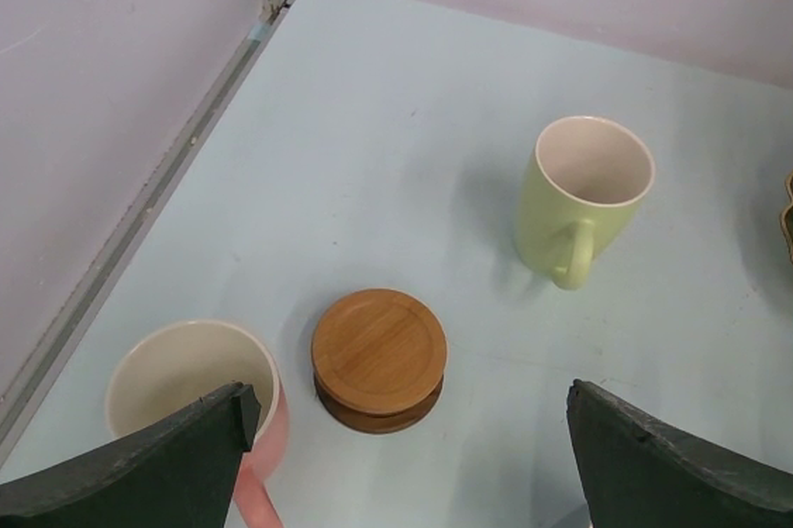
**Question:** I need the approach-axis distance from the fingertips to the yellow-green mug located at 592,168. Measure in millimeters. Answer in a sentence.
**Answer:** Ignoring sideways offset, the yellow-green mug located at 592,168 is ahead of the fingertips along the gripper's axis by 270 mm.

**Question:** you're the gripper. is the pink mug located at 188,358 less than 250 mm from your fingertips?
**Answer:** yes

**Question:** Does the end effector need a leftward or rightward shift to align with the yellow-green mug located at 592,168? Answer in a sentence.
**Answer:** The yellow-green mug located at 592,168 is positioned to the gripper's right.

